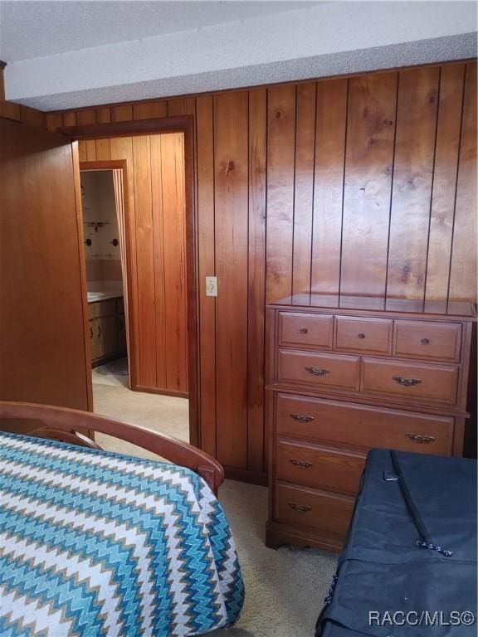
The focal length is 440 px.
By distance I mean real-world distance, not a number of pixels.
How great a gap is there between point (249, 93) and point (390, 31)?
840mm

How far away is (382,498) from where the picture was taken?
1.04 m

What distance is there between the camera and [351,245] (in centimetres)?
231

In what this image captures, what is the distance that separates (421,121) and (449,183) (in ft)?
1.08

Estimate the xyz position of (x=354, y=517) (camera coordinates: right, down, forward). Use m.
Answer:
(0.26, 0.46, 1.00)

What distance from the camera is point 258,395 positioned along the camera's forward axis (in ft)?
8.67

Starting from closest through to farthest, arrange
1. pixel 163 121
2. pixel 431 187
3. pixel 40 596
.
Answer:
pixel 40 596, pixel 431 187, pixel 163 121

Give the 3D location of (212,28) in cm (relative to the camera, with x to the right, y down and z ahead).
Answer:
(-13, -136, 204)

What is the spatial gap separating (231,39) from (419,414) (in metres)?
1.87

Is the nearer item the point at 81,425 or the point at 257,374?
the point at 81,425

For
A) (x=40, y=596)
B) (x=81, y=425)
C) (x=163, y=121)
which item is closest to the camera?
(x=40, y=596)

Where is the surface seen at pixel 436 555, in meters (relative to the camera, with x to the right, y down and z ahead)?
(0.39, 0.47, 0.86)

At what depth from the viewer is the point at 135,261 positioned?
13.6 ft

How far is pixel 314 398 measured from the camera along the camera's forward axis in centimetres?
196

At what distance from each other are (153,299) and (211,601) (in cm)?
308

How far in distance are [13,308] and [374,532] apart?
232 centimetres

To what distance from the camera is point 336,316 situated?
6.15 feet

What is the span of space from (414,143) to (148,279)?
106 inches

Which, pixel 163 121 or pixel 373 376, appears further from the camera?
pixel 163 121

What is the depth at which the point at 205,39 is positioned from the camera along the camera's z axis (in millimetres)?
2059

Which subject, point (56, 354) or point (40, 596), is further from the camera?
point (56, 354)

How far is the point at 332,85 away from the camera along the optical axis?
7.31 ft

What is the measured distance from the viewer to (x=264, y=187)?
2.46 metres
